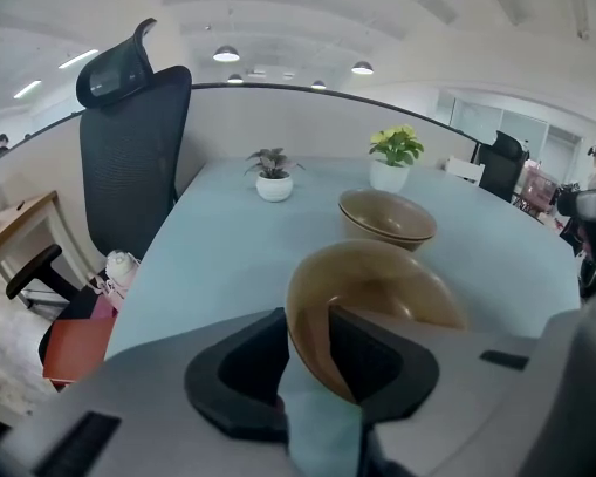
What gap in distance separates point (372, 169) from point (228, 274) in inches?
14.47

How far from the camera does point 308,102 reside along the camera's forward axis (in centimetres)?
49.6

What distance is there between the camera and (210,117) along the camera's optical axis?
1.479 ft

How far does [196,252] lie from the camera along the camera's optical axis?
195 millimetres

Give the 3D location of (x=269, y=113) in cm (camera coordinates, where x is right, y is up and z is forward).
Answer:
(-9.8, 40.7, 49.1)

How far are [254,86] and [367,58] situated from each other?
549.5cm

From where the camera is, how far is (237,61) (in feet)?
10.791

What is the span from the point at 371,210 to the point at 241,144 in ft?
1.640

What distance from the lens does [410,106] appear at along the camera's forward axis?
122.25 inches

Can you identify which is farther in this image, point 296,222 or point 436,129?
point 436,129

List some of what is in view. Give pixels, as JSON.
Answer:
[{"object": "office chair", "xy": [135, 150]}]

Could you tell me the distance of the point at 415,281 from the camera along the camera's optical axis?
5.19 inches

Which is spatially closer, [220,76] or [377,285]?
[377,285]

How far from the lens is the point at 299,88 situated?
18.24 inches

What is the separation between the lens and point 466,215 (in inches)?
12.52

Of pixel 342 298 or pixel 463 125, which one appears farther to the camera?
pixel 463 125

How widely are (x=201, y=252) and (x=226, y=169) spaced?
0.326m

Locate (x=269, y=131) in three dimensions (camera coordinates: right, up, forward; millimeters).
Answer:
(-99, 357, 528)
